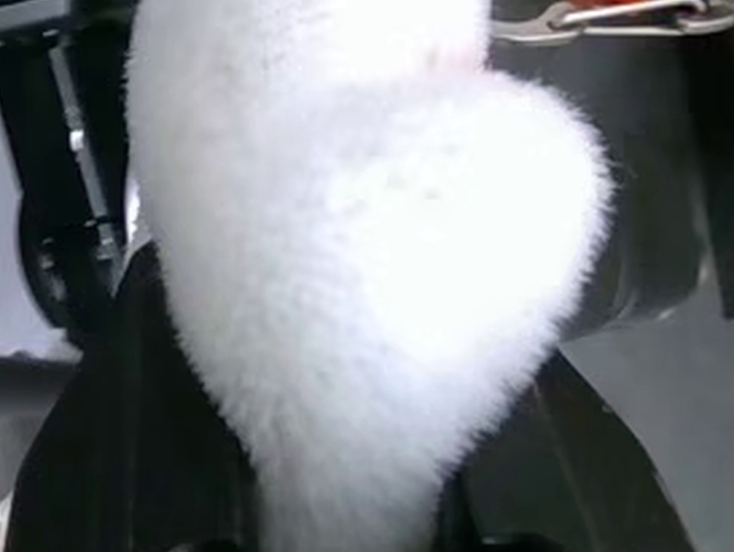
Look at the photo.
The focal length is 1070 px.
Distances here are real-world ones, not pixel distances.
How much is the distance from the spot at (571, 265) to the spot at (501, 351)? -> 0.007m
Give me the depth of the spot at (229, 308). -> I'd say 0.065m.
From where this photo was taken, how far away is the spot at (461, 413)? -> Its depth is about 0.067m.
What's the depth of the spot at (571, 265) in this frame? -> 0.067m or so.
If I'm looking through this camera, how far away is the spot at (547, 545)? -> Around 0.065m.
distance camera the spot at (173, 95) -> It's about 0.069m away.
